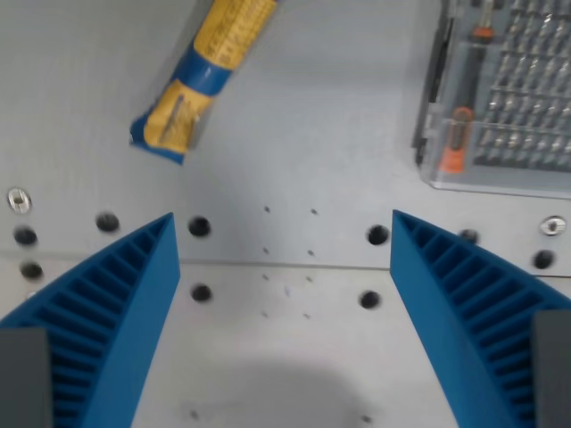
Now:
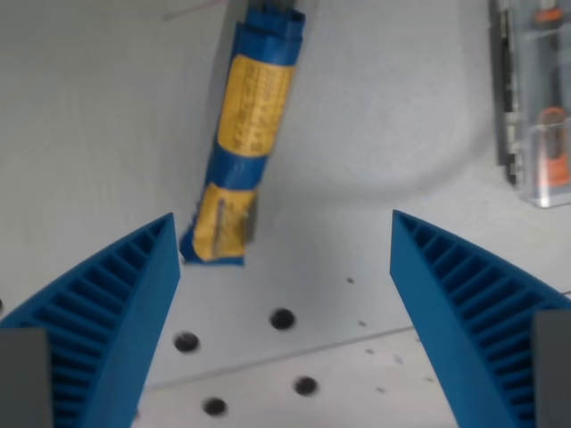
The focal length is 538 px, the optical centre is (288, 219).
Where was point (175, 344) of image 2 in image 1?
[96, 222]
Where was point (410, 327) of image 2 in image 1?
[304, 265]
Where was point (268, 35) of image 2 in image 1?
out of view
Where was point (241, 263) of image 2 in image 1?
[180, 162]
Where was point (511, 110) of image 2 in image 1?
[434, 101]
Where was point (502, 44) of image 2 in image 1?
[442, 45]
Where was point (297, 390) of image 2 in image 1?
[193, 296]
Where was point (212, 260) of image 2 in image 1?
[157, 149]
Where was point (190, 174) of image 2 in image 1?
[159, 70]
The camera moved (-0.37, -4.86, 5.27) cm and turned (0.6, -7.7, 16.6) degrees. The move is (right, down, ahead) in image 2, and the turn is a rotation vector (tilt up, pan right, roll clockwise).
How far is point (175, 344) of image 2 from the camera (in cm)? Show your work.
In image 1: (96, 222)
Lens distortion: small
Corrected for the turn = (96, 222) rotated by (-0.6, 7.7, -16.6) degrees = (182, 270)
Parallax in y = 270 - 344 = -74 px
Pixels from centre = 270 - 219 = 51 px
Depth = (focal length * move down - pixels from centre * move ahead) / parallax = (538 * (-4.86) - 51 * 5.27) / (-74) = (-2614.68 - 268.77) / (-74) = -2883.45 / (-74) = 39.0 cm
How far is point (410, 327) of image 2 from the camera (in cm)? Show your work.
In image 1: (304, 265)
Lens distortion: small
Corrected for the turn = (304, 265) rotated by (-0.6, 7.7, -16.6) degrees = (390, 254)
Parallax in y = 254 - 327 = -73 px
Pixels from centre = 254 - 219 = 35 px
Depth = (focal length * move down - pixels from centre * move ahead) / parallax = (538 * (-4.86) - 35 * 5.27) / (-73) = (-2614.68 - 184.45) / (-73) = -2799.13 / (-73) = 38.3 cm
